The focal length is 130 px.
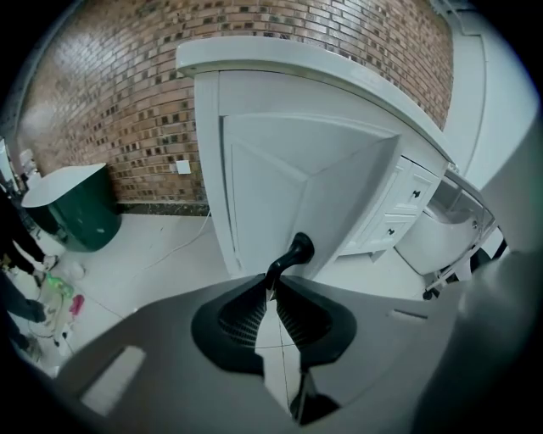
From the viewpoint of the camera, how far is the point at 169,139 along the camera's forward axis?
1.838 ft

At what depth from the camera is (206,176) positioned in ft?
0.94

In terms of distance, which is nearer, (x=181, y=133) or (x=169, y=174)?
(x=181, y=133)

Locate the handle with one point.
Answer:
(294, 253)

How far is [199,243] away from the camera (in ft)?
2.43

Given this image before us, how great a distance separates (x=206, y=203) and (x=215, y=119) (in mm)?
756

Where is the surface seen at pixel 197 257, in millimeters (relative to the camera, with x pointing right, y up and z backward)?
(-436, -241, -665)

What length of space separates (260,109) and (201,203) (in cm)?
82.4

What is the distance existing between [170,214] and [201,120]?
97.4 centimetres

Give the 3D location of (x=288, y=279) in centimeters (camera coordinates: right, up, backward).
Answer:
(1.2, -5.0, -9.5)

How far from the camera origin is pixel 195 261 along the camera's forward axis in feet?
2.11

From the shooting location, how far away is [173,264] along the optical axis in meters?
0.60

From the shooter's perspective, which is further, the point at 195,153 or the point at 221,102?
the point at 195,153

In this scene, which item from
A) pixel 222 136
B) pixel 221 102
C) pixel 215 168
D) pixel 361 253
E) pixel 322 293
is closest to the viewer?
pixel 322 293

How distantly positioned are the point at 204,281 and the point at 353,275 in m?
0.84

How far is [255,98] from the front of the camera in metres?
0.19

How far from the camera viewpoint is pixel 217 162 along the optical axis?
0.27 m

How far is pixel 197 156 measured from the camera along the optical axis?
0.66 metres
